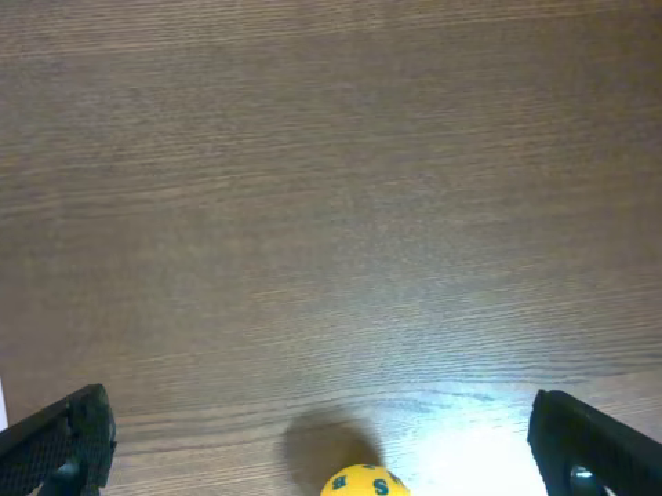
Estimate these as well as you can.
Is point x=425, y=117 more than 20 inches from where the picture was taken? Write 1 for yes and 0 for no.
0
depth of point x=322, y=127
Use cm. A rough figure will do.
31 centimeters or so.
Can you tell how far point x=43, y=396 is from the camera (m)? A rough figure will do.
Its depth is about 0.29 meters.
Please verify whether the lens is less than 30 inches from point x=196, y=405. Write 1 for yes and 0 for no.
1
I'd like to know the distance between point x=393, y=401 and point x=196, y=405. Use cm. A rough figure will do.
Somewhere around 14 centimeters.
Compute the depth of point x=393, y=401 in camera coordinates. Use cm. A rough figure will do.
33 centimeters.
